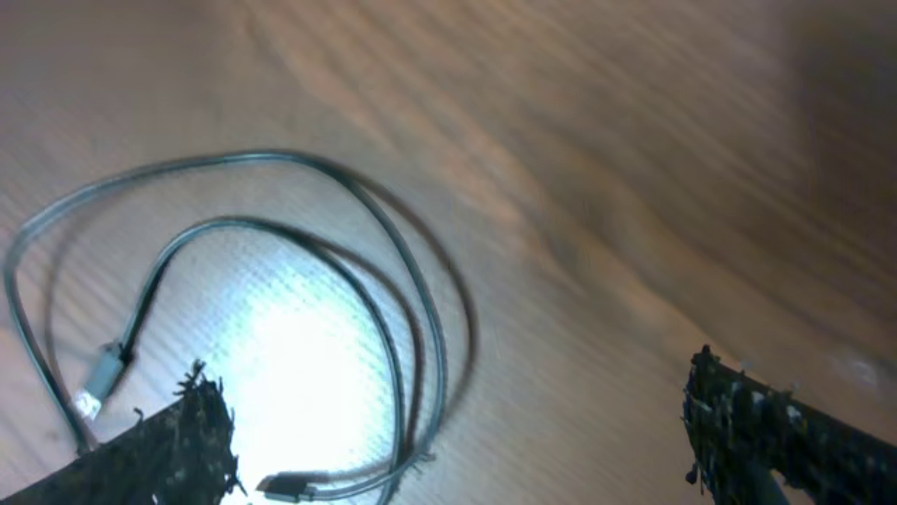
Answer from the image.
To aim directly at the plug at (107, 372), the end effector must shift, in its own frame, down.
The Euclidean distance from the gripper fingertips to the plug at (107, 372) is 23.0 centimeters.
